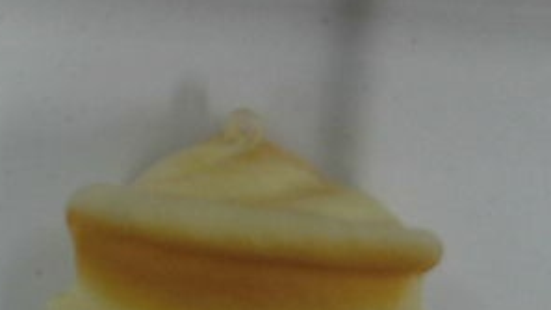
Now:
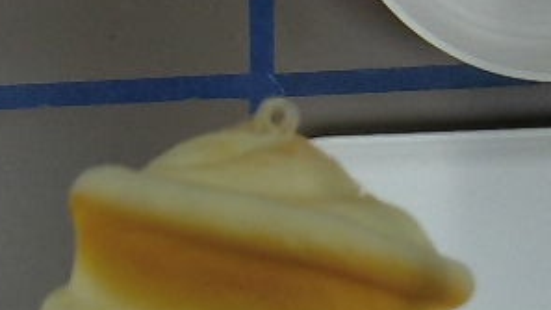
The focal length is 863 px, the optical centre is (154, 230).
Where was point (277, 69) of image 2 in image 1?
out of view
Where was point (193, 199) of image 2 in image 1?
moved
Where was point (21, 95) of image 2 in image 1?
out of view
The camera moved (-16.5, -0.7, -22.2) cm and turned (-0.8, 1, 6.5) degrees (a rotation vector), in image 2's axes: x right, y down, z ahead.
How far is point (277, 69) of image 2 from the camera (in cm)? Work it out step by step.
In image 1: out of view, so can't triangulate
Estimated depth ~ 35.6 cm
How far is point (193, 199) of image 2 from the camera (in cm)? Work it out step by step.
In image 1: it moved, so can't triangulate
Estimated depth ~ 11.7 cm
